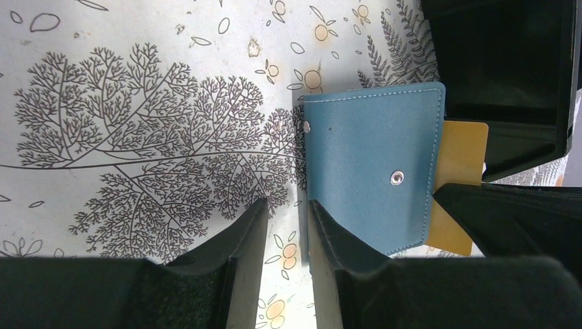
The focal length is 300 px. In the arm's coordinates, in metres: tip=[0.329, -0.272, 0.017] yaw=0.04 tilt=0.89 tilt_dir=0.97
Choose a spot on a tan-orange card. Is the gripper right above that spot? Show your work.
Tan-orange card: pixel (463, 140)
Spot straight below the gripper: (277, 199)
Error right in the picture ≈ 0.090 m
Error up in the picture ≈ 0.030 m
Picture right, in the arm's axes = (cos(yaw), sin(yaw)) = (cos(0.04), sin(0.04)) = (0.999, 0.040)
Picture up, in the arm's axes = (-sin(yaw), cos(yaw)) = (-0.040, 0.999)
Move = error right × picture right + error up × picture up = 0.090 × (0.999, 0.040) + 0.030 × (-0.040, 0.999) = (0.089, 0.034) m
Goal = tip + move = (0.329, -0.272) + (0.089, 0.034) = (0.418, -0.238) m
Length of the move = √(0.089² + 0.034²) = 0.095 m
Lined up (within 0.02 m)? 0.095 ≥ 0.02, so no
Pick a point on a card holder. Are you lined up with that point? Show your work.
Card holder: pixel (375, 127)
Spot straight below the gripper: (277, 199)
Error right in the picture ≈ 0.042 m
Error up in the picture ≈ 0.038 m
Picture right, in the arm's axes = (cos(yaw), sin(yaw)) = (cos(0.04), sin(0.04)) = (0.999, 0.040)
Picture up, in the arm's axes = (-sin(yaw), cos(yaw)) = (-0.040, 0.999)
Move = error right × picture right + error up × picture up = 0.042 × (0.999, 0.040) + 0.038 × (-0.040, 0.999) = (0.040, 0.040) m
Goal = tip + move = (0.329, -0.272) + (0.040, 0.040) = (0.369, -0.232) m
Length of the move = √(0.040² + 0.040²) = 0.057 m
Lined up (within 0.02 m)? 0.057 ≥ 0.02, so no
